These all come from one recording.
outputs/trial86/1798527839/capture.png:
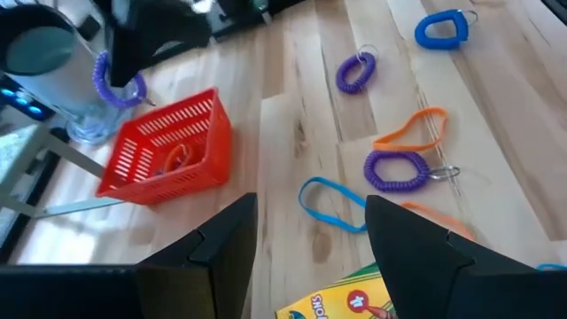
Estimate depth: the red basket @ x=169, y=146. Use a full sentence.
Seen from the camera, the red basket @ x=169, y=146 lies at a depth of 403mm.
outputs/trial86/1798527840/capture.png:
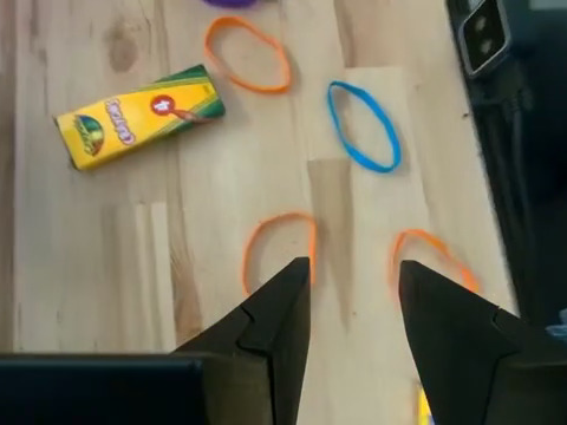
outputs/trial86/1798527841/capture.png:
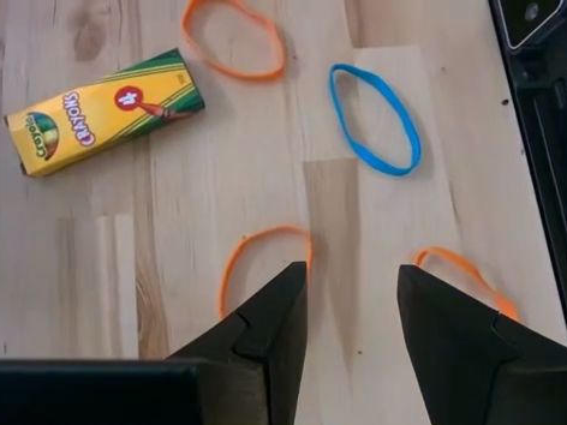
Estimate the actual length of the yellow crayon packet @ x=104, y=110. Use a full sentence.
The real-world length of the yellow crayon packet @ x=104, y=110 comes to approximately 97mm.
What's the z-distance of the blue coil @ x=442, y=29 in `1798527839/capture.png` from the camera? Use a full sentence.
From the lens, the blue coil @ x=442, y=29 in `1798527839/capture.png` is about 319mm away.
